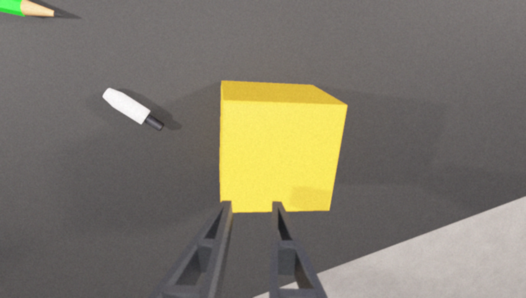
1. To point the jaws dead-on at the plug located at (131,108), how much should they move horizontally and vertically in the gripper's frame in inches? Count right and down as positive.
[-2.8, -0.8]
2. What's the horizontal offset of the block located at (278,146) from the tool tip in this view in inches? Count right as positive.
+0.4
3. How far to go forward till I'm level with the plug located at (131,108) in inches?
2.3
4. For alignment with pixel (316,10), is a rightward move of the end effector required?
Yes.
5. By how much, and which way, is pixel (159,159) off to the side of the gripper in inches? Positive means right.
-2.5
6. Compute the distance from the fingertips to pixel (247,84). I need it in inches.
3.0
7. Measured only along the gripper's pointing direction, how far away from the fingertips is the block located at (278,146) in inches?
1.0
